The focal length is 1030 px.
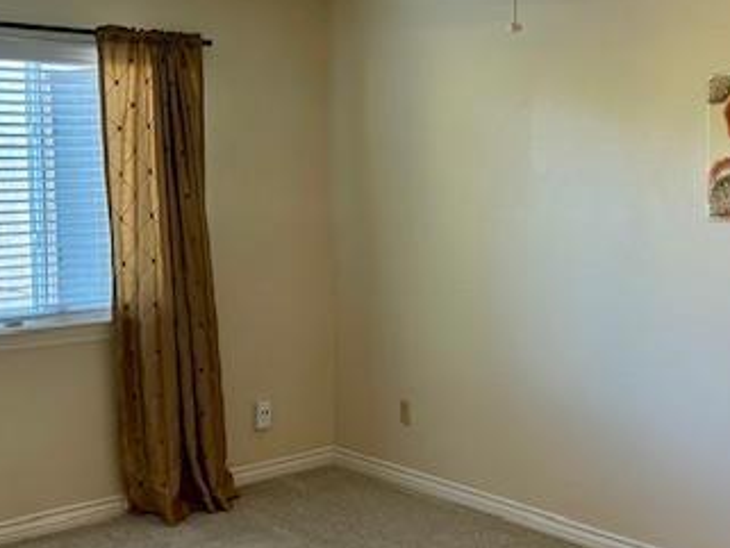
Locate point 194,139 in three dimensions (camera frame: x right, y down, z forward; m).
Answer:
(-0.70, -0.56, 4.30)

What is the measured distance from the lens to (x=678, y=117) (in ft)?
11.2

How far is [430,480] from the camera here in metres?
4.54

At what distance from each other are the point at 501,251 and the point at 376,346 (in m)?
0.93

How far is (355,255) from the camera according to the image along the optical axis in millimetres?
4843

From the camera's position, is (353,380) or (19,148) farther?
(353,380)

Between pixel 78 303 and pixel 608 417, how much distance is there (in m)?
2.16

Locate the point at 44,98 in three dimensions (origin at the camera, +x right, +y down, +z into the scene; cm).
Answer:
(-126, -69, 412)

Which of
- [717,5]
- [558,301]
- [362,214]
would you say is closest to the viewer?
[717,5]

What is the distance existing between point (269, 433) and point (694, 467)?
6.79ft

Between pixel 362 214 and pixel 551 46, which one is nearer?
pixel 551 46

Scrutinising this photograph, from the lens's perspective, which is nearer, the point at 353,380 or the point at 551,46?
the point at 551,46

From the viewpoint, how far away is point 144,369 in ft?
13.9

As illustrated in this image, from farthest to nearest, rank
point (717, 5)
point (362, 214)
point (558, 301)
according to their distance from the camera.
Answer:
point (362, 214) > point (558, 301) > point (717, 5)

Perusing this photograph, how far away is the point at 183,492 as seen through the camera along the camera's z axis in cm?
439

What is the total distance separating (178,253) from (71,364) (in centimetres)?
61

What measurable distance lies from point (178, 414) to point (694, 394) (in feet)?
6.86

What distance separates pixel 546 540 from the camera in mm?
3941

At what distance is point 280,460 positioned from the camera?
16.0 feet

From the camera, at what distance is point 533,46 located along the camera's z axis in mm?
3895

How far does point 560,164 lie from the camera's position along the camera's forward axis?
383 centimetres

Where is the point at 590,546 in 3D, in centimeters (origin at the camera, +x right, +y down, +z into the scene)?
(85, 102, 384)

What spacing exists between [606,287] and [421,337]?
1.06m
